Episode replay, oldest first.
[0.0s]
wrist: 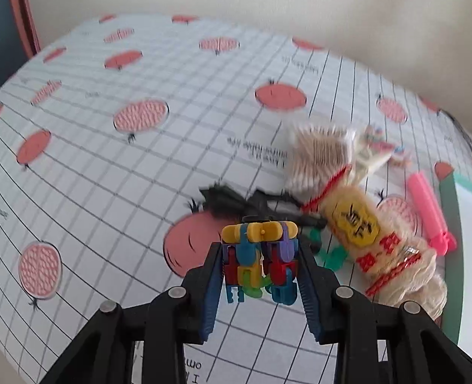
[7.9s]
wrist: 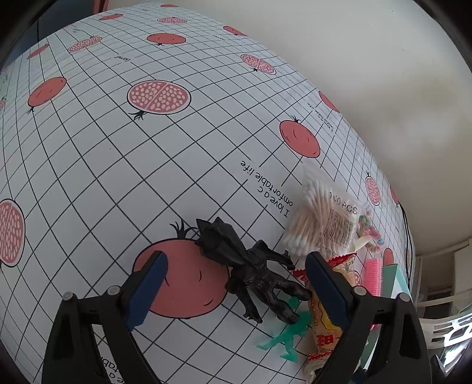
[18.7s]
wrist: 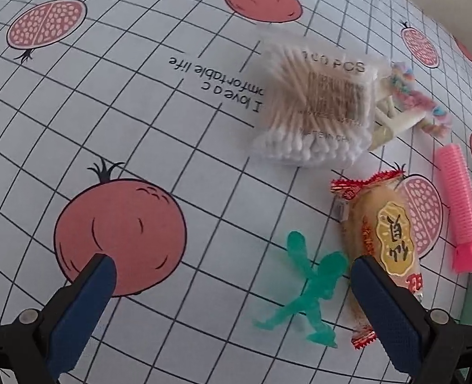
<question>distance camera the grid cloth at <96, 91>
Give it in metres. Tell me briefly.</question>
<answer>Roughly 0.151 m from the viewpoint.</answer>
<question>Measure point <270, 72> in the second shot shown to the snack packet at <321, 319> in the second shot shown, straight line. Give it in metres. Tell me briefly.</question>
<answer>~0.365 m</answer>
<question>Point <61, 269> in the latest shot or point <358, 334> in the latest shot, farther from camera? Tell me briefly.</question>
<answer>Point <358, 334> in the latest shot, it's more distant.</answer>
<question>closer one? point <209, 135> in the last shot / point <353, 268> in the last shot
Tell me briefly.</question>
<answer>Point <353, 268> in the last shot is closer to the camera.</answer>
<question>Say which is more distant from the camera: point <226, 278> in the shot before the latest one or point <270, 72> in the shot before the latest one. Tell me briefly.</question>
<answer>Point <270, 72> in the shot before the latest one.</answer>
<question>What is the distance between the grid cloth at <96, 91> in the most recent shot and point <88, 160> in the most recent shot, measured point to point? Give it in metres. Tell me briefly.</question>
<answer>0.046 m</answer>
